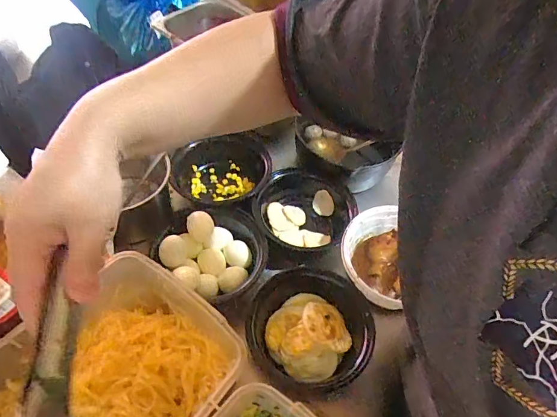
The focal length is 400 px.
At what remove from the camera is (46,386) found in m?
0.257

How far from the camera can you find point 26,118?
794mm

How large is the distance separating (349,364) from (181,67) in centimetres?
45.4

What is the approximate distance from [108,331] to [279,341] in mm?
217

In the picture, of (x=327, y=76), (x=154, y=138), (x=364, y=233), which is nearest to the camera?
(x=154, y=138)

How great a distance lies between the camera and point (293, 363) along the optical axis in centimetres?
53.6

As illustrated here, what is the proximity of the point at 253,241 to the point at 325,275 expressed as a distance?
0.411ft

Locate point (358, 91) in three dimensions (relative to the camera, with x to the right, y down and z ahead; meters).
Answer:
(0.091, -0.132, 0.453)

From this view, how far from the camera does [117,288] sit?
1.707 ft

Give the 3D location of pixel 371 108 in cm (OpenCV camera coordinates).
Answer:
(11.5, -12.3, 49.3)

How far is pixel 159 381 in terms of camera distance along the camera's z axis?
45.8 cm

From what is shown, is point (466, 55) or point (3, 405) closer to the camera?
point (466, 55)

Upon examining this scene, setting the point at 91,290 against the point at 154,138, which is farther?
the point at 154,138

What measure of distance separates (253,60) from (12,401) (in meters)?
0.435

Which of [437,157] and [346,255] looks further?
[346,255]

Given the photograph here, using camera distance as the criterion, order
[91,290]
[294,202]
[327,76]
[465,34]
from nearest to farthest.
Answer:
1. [465,34]
2. [91,290]
3. [327,76]
4. [294,202]

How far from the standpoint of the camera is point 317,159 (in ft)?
2.252

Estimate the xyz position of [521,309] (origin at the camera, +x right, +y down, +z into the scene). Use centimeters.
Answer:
(14.4, 6.0, 23.1)

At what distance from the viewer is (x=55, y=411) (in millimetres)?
255

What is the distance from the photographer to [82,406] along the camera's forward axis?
423mm

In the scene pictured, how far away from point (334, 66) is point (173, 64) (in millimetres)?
159

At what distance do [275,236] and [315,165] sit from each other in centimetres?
14.6

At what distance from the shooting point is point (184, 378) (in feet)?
1.548
